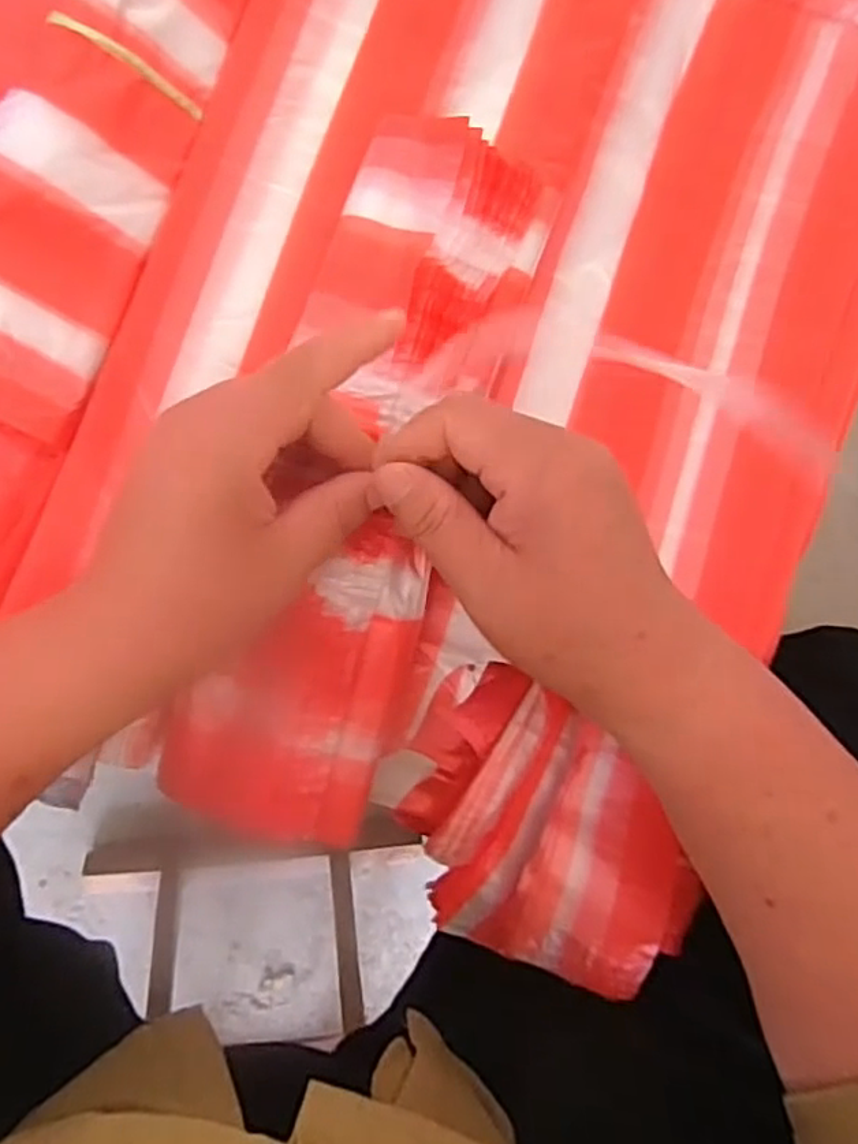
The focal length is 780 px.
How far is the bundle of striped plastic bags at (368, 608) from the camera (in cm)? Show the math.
Opposite edges: (477, 127), (245, 836)
Actual size ≈ 31.1 cm
Size in pixels = sqrt((477 - 245)^2 + (836 - 127)^2) = 746 px
Distance = focal length * actual size / size in pixels = 780 * 31.1 / 746 = 32.5 cm
